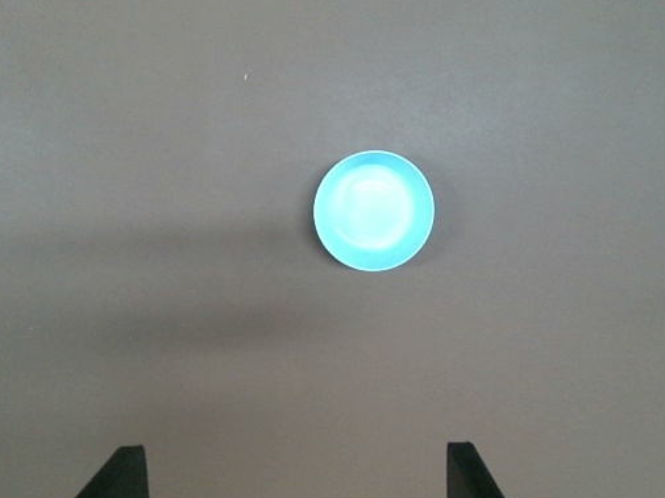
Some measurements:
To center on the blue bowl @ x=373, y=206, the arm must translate right.
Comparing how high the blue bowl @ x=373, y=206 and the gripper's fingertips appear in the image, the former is higher.
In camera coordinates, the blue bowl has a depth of 21.4 inches.
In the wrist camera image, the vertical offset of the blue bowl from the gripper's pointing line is 3.1 inches up.
